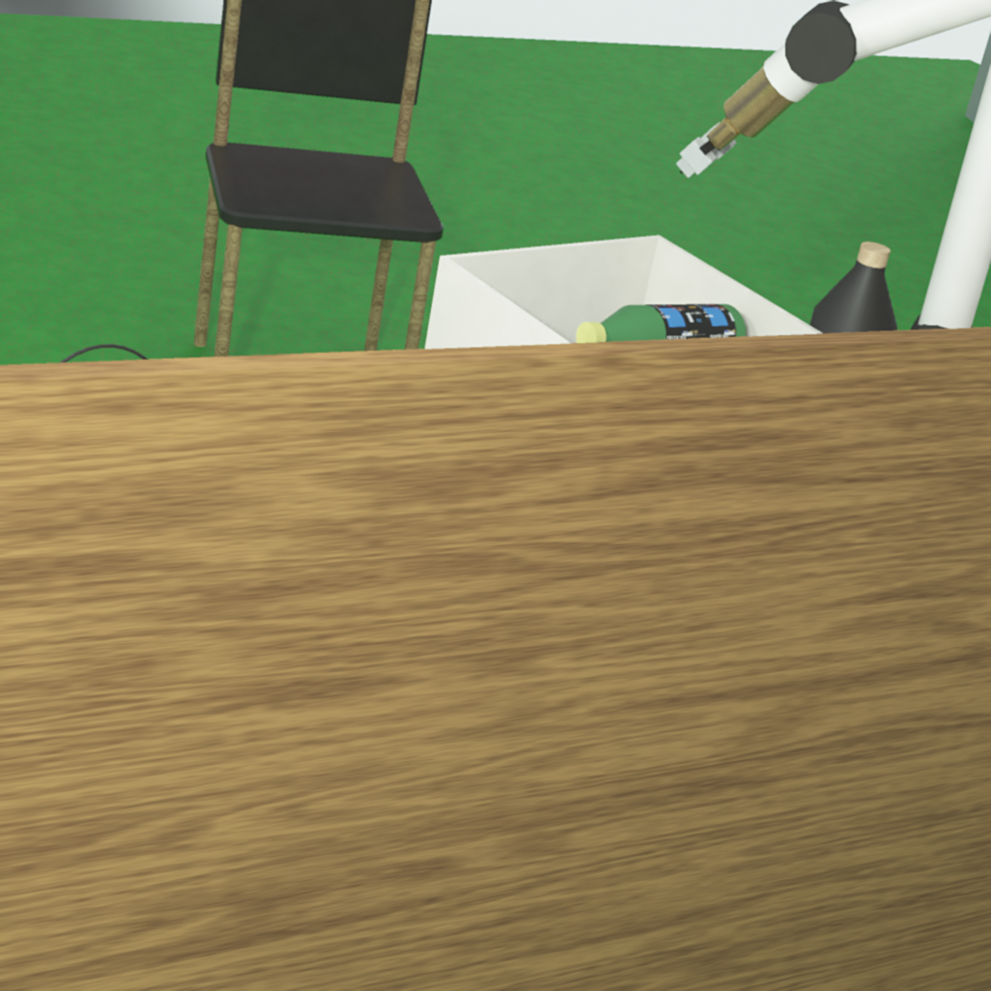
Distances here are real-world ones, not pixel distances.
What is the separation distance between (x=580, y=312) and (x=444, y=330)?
0.202 metres

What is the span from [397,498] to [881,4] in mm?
1089

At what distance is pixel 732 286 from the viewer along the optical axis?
1.948 m

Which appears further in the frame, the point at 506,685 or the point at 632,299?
the point at 632,299

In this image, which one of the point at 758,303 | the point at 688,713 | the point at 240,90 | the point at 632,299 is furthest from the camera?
the point at 240,90

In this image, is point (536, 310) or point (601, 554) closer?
point (601, 554)

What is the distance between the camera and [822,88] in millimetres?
6917

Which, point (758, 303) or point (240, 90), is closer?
point (758, 303)

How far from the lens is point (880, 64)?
743.0cm

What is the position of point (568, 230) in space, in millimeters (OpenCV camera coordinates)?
(203, -737, 5028)

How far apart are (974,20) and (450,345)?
70.3 cm

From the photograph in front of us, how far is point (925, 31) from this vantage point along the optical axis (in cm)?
202.0

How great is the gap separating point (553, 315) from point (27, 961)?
970mm

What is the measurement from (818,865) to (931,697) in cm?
19.0

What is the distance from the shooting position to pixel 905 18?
201.1cm

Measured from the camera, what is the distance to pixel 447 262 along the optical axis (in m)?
1.860

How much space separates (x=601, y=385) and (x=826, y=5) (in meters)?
0.990

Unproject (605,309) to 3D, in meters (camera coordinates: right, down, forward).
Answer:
(0.123, -0.209, 2.038)

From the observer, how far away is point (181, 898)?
52.02 inches

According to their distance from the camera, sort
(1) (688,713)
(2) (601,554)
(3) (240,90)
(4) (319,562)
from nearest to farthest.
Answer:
(4) (319,562)
(2) (601,554)
(1) (688,713)
(3) (240,90)

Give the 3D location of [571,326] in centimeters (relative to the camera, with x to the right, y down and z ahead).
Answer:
(8.5, -18.9, 202.0)

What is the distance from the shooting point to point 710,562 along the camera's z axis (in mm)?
1383

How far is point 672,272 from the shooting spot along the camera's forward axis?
6.635 ft
